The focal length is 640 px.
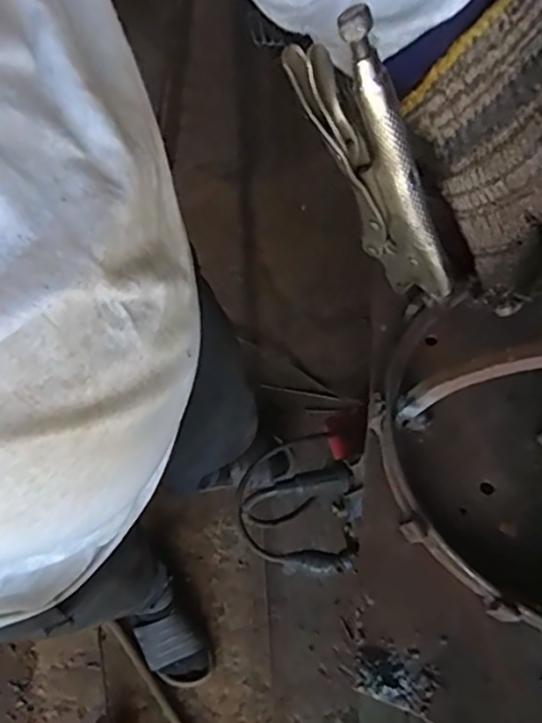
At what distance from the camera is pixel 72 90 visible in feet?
0.792

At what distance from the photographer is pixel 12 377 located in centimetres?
22.4

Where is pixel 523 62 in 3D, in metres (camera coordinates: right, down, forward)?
(0.115, -0.136, 0.329)

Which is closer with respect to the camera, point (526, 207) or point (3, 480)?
point (3, 480)

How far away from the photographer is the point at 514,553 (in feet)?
1.183

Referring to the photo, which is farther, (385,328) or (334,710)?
(334,710)

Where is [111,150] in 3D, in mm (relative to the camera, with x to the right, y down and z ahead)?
(-60, -77, 247)

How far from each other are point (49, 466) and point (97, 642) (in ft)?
3.100

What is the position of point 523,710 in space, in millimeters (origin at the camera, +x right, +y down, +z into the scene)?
(130, 181, 324)

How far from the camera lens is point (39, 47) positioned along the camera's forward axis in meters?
0.237

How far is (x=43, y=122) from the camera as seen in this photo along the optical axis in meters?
0.233

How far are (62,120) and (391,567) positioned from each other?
27.3cm

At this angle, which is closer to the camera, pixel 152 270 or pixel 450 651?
pixel 152 270

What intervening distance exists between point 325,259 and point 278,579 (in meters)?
0.682

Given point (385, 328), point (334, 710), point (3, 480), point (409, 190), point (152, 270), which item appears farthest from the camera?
point (334, 710)

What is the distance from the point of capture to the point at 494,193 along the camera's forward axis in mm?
346

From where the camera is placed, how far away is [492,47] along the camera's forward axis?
32.0cm

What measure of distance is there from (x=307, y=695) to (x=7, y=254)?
3.375ft

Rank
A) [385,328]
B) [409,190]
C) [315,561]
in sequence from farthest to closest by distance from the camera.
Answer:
1. [315,561]
2. [385,328]
3. [409,190]

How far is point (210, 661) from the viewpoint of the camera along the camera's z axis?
103.1cm

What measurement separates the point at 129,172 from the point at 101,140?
0.015 m

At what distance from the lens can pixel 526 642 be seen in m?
0.338

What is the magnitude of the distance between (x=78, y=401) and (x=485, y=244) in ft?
0.783
